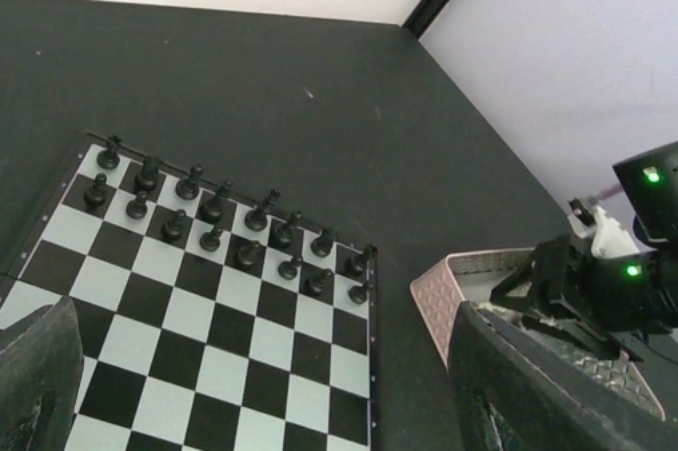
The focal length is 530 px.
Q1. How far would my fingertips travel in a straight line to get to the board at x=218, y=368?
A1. around 27 cm

